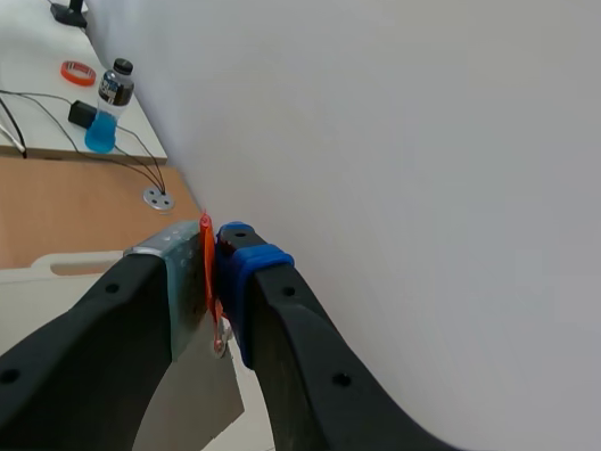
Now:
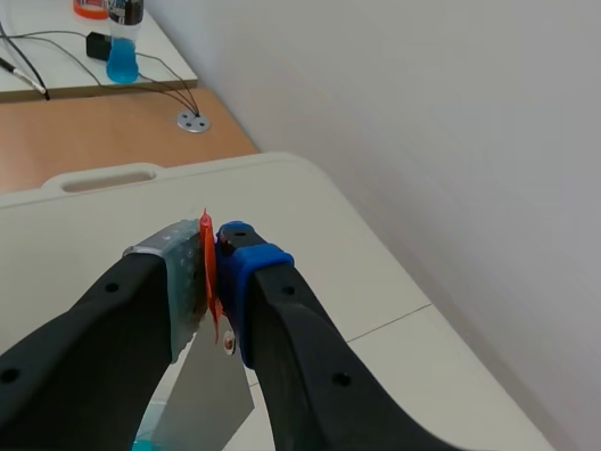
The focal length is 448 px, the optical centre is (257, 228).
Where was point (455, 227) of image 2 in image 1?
[378, 339]
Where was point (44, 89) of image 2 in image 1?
[24, 147]
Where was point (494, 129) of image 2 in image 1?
[416, 266]
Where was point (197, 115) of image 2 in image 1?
[163, 193]
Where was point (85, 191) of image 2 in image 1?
[72, 276]
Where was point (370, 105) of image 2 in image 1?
[320, 222]
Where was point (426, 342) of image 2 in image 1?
hidden
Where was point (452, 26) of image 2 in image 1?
[393, 179]
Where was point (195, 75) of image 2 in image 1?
[165, 154]
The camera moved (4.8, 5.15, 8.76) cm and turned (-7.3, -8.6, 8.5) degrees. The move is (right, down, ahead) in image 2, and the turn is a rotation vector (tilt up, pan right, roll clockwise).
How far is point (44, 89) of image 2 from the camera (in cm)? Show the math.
Same point in image 1: (24, 147)
Lens distortion: small
Without the rotation = (24, 147) rotated by (7.3, 8.6, -8.5) degrees = (86, 123)
Disparity in x = 86 - 44 = 42 px
Pixels from centre = 86 - 257 = -171 px
Depth = (focal length · move right - pixels from centre · move ahead) / disparity = (448 · 4.8 - (-171) · 8.76) / 42 = (2150.4 - (-1497.96)) / 42 = 3648.36 / 42 = 86.9 cm
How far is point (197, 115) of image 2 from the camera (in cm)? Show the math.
Same point in image 1: (163, 193)
Lens distortion: small
Without the rotation = (163, 193) rotated by (7.3, 8.6, -8.5) degrees = (222, 146)
Disparity in y = 146 - 115 = 31 px
Pixels from centre = 146 - 228 = -82 px
Depth = (focal length · move down - pixels from centre · move ahead) / disparity = (448 · 5.15 - (-82) · 8.76) / 31 = (2307.2 - (-718.32)) / 31 = 3025.52 / 31 = 97.6 cm
